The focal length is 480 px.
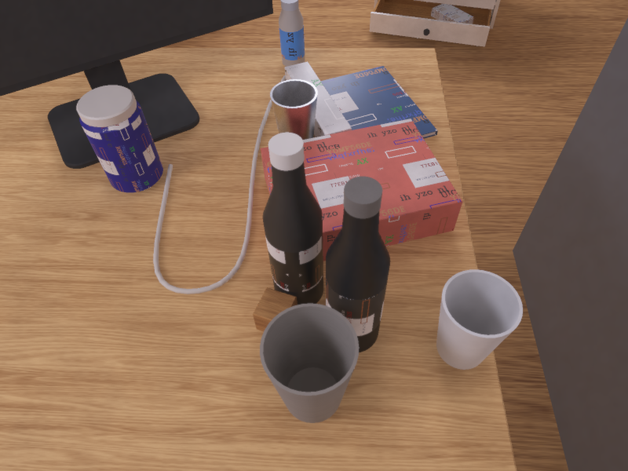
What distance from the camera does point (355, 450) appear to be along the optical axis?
18.76 inches

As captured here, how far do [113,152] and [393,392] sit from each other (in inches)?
18.08

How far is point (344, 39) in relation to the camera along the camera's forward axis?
2153mm

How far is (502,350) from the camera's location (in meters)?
1.22

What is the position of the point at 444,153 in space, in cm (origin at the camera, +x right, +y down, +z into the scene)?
(19.9, -12.5, 73.8)

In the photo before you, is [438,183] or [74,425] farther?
[438,183]

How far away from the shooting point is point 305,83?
0.69 m

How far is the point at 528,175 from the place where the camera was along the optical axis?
1603 millimetres

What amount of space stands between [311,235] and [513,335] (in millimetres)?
966

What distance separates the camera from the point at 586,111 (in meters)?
1.00

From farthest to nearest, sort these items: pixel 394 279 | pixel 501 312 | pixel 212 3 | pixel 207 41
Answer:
pixel 207 41 > pixel 212 3 > pixel 394 279 > pixel 501 312

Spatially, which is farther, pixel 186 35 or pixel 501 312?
pixel 186 35

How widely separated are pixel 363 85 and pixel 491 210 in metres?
0.84

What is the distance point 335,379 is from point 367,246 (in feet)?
0.59

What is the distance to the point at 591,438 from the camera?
3.143 feet

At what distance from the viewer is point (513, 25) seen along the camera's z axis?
2.19m

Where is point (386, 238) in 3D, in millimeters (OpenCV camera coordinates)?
(92, 3, 616)

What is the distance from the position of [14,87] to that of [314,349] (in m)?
0.57

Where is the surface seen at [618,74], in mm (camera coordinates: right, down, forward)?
(560, -296, 891)

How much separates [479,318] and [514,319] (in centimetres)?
6.8

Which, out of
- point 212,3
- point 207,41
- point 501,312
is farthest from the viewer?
point 207,41

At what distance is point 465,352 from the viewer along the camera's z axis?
48.4 centimetres
